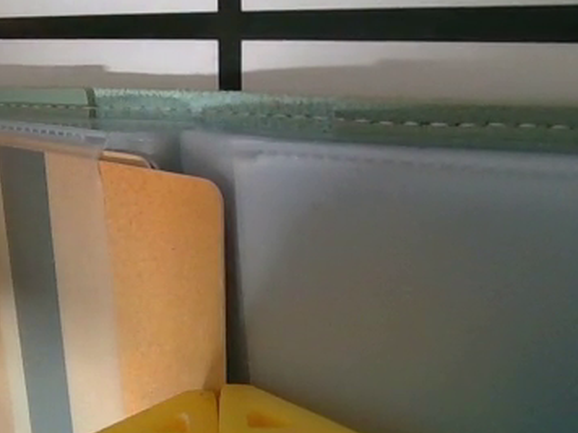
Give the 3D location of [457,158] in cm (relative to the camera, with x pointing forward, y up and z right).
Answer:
(7.6, 0.7, 1.9)

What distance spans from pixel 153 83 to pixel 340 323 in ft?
0.151

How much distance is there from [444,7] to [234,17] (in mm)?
29

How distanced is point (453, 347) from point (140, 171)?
47 mm

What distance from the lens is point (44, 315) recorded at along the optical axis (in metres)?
0.111

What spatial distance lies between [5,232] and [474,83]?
82 mm

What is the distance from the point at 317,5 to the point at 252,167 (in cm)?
2.3

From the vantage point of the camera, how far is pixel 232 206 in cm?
8.9

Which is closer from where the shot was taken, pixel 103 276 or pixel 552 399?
pixel 552 399

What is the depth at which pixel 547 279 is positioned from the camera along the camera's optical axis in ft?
0.248

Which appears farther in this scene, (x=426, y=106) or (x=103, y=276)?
(x=103, y=276)

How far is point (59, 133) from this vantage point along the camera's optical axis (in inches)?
3.80

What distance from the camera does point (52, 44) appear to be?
106 mm

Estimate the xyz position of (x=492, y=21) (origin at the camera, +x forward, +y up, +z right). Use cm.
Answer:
(7.4, 2.2, 2.2)

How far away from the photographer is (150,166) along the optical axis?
90 mm

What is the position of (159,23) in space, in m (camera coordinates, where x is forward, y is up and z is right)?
(0.095, 0.029, -0.020)

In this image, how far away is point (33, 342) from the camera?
0.115 metres

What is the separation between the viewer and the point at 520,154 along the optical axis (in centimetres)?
7.4

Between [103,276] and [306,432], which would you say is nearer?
[306,432]

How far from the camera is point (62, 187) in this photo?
0.099m

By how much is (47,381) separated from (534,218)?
0.288 feet
